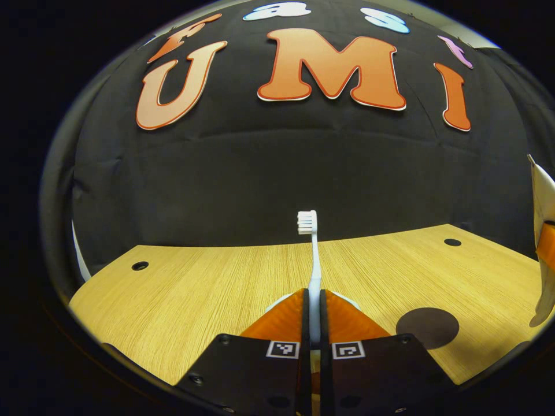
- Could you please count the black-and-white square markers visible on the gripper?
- There are two black-and-white square markers on the gripper.
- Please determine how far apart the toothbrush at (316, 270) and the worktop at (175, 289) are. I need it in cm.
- approx. 33.7 cm
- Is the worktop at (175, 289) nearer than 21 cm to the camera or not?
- no
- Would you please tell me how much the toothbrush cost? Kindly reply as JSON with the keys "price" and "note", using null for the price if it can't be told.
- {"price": null, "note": "I can't tell what the toothbrush cost from the photo."}
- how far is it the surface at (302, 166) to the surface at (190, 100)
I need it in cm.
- approx. 37.3 cm
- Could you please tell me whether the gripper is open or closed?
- Closed, holding a toothbrush.
